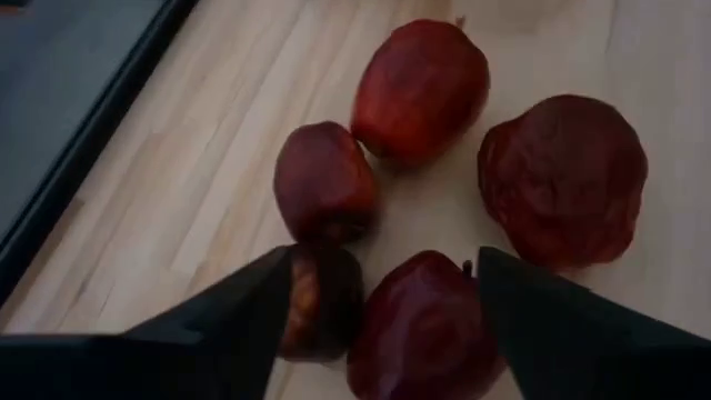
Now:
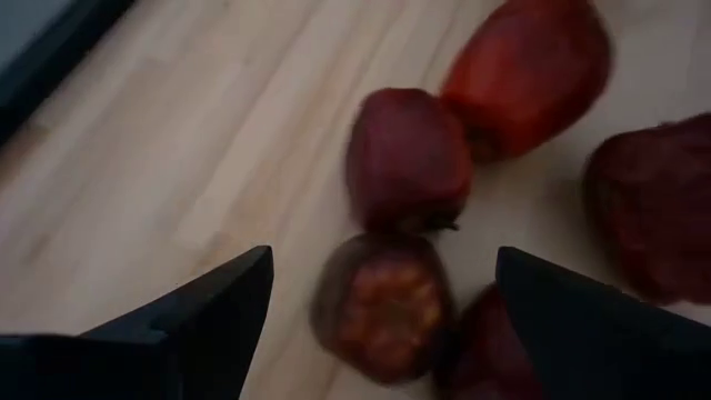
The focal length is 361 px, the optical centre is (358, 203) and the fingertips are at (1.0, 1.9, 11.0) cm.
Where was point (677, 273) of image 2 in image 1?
[547, 242]
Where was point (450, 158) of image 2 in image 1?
[346, 175]
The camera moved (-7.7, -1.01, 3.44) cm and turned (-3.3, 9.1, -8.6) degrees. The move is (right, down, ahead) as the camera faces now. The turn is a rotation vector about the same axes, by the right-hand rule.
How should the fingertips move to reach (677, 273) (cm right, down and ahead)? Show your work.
In image 1: (547, 242)
Lens distortion: small
Without the rotation = (547, 242) rotated by (3.3, -9.1, 8.6) degrees = (473, 241)
Shift in x = 473 − 677 = -204 px
Pixels from centre = 473 − 358 = 115 px
Depth = (focal length × move right − pixels from centre × move ahead) / shift = (361 × (-7.7) − 115 × 3.44) / (-204) = (-2779.7 − 395.6) / (-204) = -3175.3 / (-204) = 15.6 cm
Right of the camera ≈ 14.0 cm
Down from the camera ≈ 3.1 cm
Offset = (right, down, depth) − fingertips = (14.0, 3.1, 15.6) − (1.0, 1.9, 11.0) = (13.0, 1.2, 4.6) cm
If I closed now, would that point be between the fingertips? no
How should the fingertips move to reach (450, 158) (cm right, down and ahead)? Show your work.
In image 1: (346, 175)
Lens distortion: small
Without the rotation = (346, 175) rotated by (3.3, -9.1, 8.6) degrees = (294, 147)
Shift in x = 294 − 450 = -156 px
Pixels from centre = 294 − 358 = -64 px
Depth = (focal length × move right − pixels from centre × move ahead) / shift = (361 × (-7.7) − (-64) × 3.44) / (-156) = (-2779.7 − (-220.16)) / (-156) = -2559.54 / (-156) = 16.4 cm
Right of the camera = (x − centre x) × depth / focal length = (450 − 358) × 16.4 / 361 = 4.2 cm
Down from the camera = (y − centre y) × depth / focal length = (158 − 203) × 16.4 / 361 = -2.0 cm
Offset = (right, down, depth) − fingertips = (4.2, -2.0, 16.4) − (1.0, 1.9, 11.0) = (3.2, -3.9, 5.4) cm
If I closed now, would that point be between the fingertips? no
